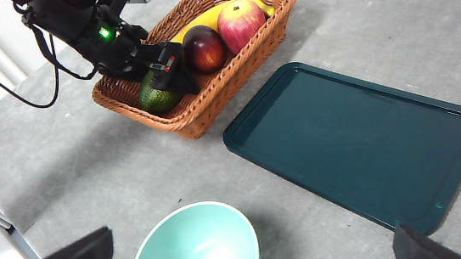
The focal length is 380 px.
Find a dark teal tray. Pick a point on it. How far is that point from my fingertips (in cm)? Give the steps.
Where the fingertips would meet: pixel (255, 237), depth ≈ 12.3 cm
Dark teal tray: pixel (388, 153), depth ≈ 40.8 cm
Forward = object depth - fingertip depth = 40.8 - 12.3 = 28.5 cm
Right of the fingertips ≈ 14.3 cm
Down from the fingertips ≈ -2.2 cm
Total distance = √(forward² + right² + down²) = √(28.5² + 14.3² + (-2.2)²) = 32.0 cm
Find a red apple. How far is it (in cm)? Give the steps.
Pixel: (241, 17)
Edge pixels: (222, 38), (256, 4)
Apparent span = √((256 - 222)² + (38 - 4)²) = 48 px
Physical span ≈ 6.4 cm
Distance = focal length · physical span / apparent span = 380 · 6.4 / 48 = 50.7 cm
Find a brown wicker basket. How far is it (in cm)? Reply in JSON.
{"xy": [196, 112], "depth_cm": 44.3}
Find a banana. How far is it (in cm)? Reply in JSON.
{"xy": [209, 17], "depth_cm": 58.7}
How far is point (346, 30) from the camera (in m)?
0.554
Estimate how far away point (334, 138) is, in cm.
43.9
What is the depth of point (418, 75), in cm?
46.5
